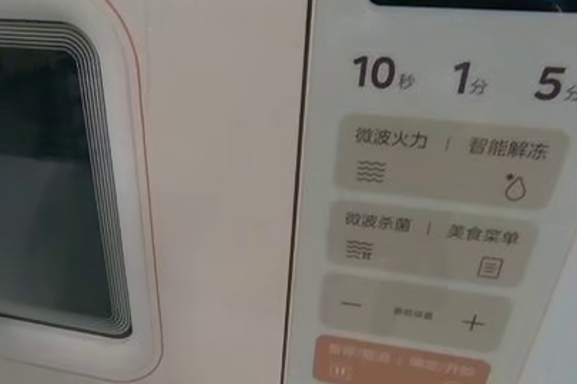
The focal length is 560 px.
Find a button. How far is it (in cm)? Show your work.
Position in the image: (436, 316)
Edge pixels: (322, 298), (505, 326)
Apparent size = √((505 − 322)² + (326 − 298)²) = 185 px
True size ≈ 5.7 cm
Distance = focal length × true size / apparent size = 560 × 5.7 / 185 = 17.3 cm
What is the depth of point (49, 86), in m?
0.18
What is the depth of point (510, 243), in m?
0.16
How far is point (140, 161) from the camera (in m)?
0.18
